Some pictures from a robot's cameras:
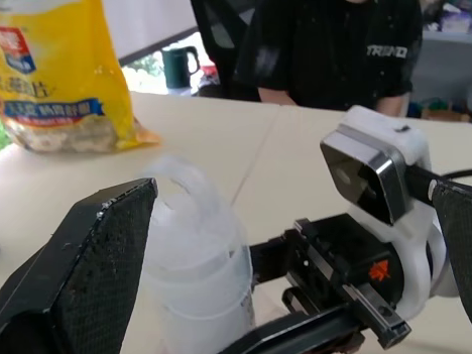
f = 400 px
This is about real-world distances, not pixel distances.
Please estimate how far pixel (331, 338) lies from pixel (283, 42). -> approximately 84.9 cm
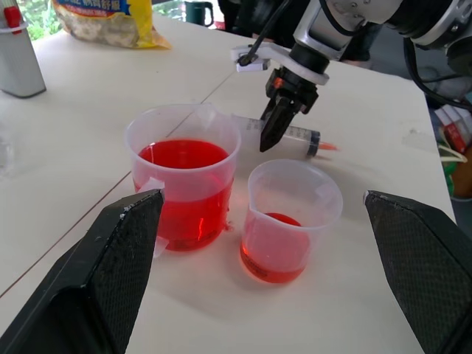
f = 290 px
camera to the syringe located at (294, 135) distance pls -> approximately 36.3 cm
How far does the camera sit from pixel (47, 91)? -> approximately 43.0 cm
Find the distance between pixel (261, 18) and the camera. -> approximately 89.3 cm
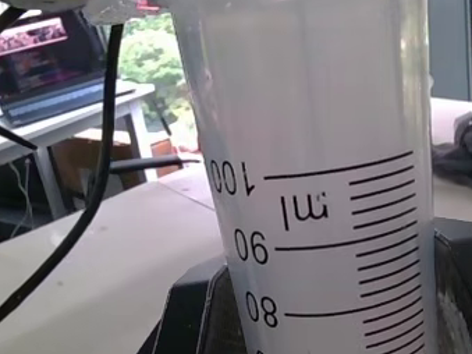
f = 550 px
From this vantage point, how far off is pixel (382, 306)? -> approximately 7.5 cm
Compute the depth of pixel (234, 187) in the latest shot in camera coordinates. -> approximately 7.7 cm
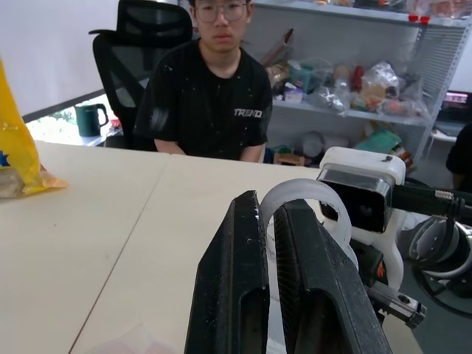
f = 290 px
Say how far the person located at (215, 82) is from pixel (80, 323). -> approximately 77.4 cm
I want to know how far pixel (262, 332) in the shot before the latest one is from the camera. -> approximately 8.0 cm
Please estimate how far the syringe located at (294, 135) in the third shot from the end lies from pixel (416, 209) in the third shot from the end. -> approximately 29.8 cm
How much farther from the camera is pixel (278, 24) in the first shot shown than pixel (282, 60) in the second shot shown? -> 58.7 cm
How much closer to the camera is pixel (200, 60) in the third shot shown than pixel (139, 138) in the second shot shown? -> 17.1 cm
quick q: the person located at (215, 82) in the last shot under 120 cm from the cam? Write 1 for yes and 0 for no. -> 1
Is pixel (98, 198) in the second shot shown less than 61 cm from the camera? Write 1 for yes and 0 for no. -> 1
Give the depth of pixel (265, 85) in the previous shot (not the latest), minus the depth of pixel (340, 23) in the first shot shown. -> -82.5 cm
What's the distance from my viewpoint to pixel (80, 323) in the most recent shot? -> approximately 30.3 cm
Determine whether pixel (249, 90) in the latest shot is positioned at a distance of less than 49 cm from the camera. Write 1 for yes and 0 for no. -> 0
